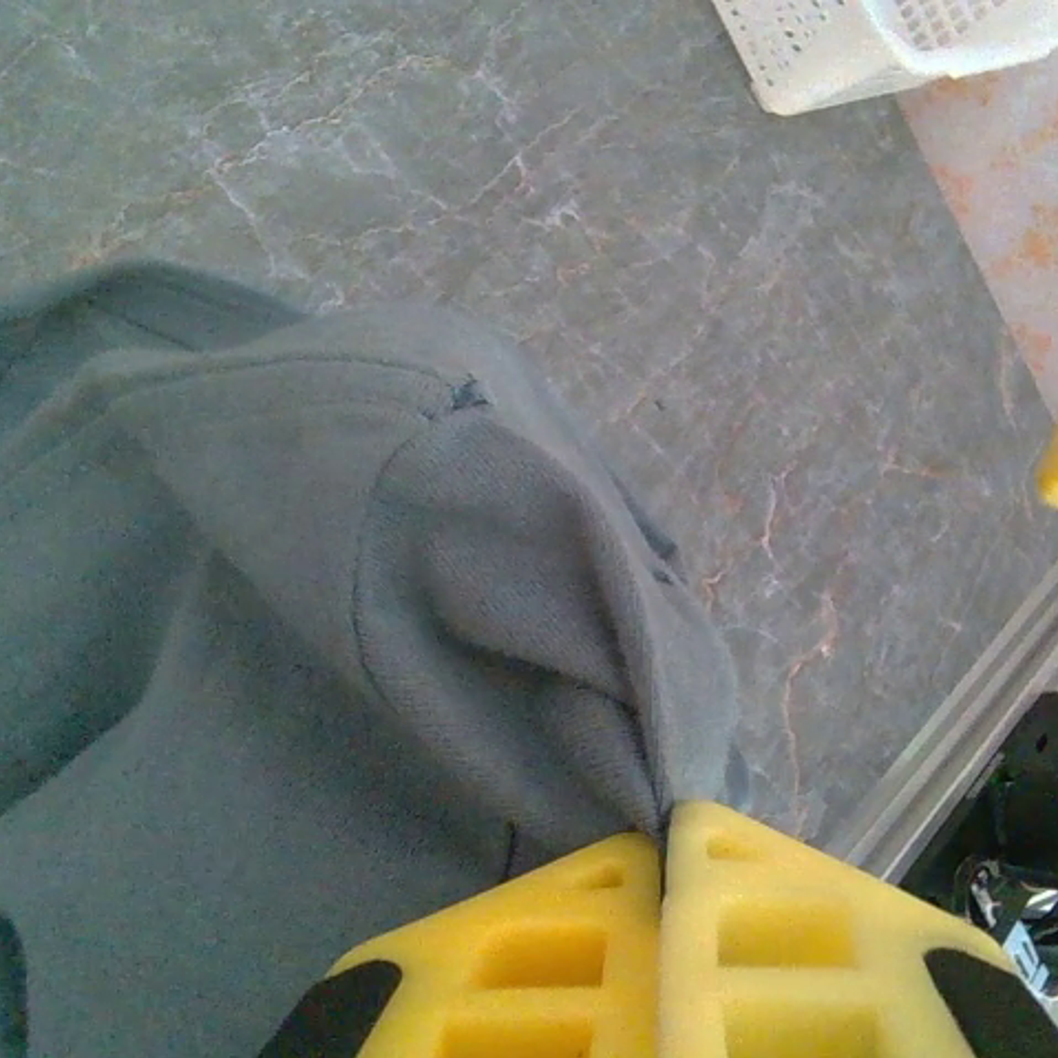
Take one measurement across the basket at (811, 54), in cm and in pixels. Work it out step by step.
Actual size ≈ 18.8 cm
Edge pixels: (743, 57), (1037, 57)
Size in pixels = 1037 − 743 = 294 px
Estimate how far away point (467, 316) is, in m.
0.372
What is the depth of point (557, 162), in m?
0.424
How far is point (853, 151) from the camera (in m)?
0.583
